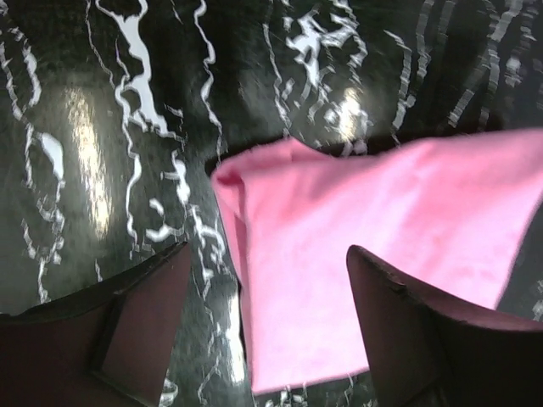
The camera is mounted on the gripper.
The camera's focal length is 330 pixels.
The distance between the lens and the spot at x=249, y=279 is 23.1 centimetres.
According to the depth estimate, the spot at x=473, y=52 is 22.7 centimetres from the camera.
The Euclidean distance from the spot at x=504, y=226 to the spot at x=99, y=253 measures 30.9 centimetres.
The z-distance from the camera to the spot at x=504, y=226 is 26.7 centimetres.
